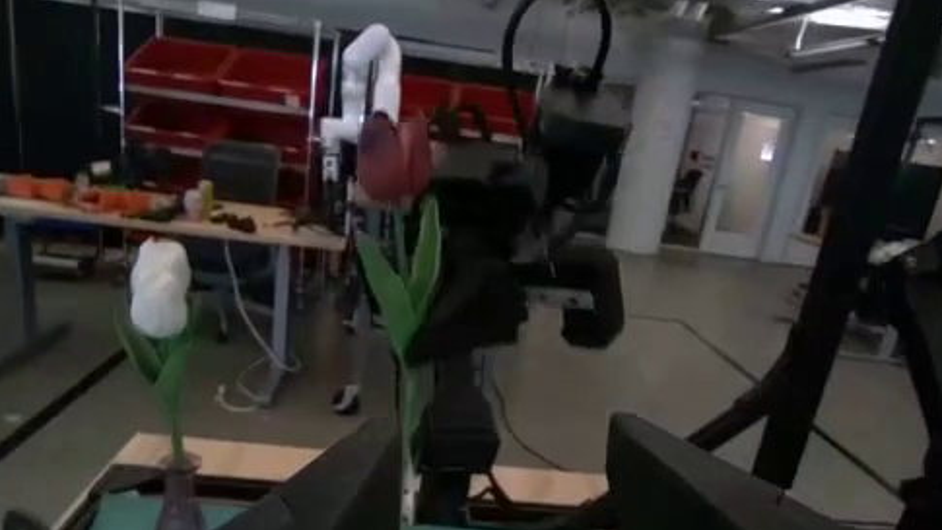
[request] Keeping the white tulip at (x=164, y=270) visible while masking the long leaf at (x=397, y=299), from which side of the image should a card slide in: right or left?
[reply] right
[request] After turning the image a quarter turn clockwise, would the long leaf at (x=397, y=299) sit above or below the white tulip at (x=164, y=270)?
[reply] below
